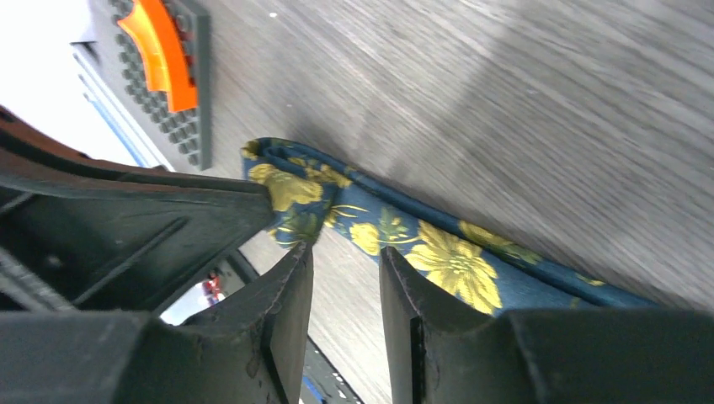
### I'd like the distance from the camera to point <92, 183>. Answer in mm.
Depth: 133 mm.

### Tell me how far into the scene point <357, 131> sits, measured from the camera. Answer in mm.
174 mm, roughly.

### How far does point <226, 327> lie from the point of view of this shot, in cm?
Its depth is about 6.5 cm.

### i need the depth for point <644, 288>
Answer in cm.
The depth is 11.4 cm.

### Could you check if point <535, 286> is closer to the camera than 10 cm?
No

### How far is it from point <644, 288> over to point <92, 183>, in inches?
7.6 in

